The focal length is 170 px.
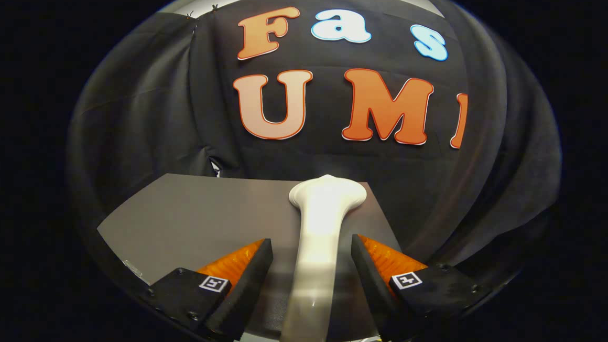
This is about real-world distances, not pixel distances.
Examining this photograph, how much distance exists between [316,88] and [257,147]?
0.445 meters

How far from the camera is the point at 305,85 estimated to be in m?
0.643

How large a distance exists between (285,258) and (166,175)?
1.429 feet

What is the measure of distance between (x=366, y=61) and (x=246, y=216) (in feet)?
2.443

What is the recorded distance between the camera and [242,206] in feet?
0.915

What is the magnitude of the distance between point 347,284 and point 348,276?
0.041ft

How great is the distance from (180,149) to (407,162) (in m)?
1.111

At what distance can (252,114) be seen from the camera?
0.788m

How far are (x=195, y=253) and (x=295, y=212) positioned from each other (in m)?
0.170

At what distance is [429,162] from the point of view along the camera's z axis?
585 millimetres

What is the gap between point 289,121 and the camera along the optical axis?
74.9cm

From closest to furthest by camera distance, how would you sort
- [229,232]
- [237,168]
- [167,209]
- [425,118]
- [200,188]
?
1. [229,232]
2. [167,209]
3. [200,188]
4. [425,118]
5. [237,168]

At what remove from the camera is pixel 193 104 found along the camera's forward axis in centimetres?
77.2

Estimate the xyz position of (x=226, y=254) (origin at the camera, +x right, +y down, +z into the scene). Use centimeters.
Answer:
(-9.8, 11.8, 17.4)

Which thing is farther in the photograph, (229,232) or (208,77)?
(208,77)

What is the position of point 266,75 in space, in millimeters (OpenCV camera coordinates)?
(-181, -511, 676)

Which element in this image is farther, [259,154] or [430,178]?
[259,154]

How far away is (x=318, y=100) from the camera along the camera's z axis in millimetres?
657

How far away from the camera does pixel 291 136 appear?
0.769 m

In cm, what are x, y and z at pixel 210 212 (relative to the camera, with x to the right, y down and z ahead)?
(-16.0, 8.0, 25.4)

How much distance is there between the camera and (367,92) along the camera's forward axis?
1.836 ft

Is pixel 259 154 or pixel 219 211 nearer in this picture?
pixel 219 211

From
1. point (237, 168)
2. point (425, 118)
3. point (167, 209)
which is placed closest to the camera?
point (167, 209)
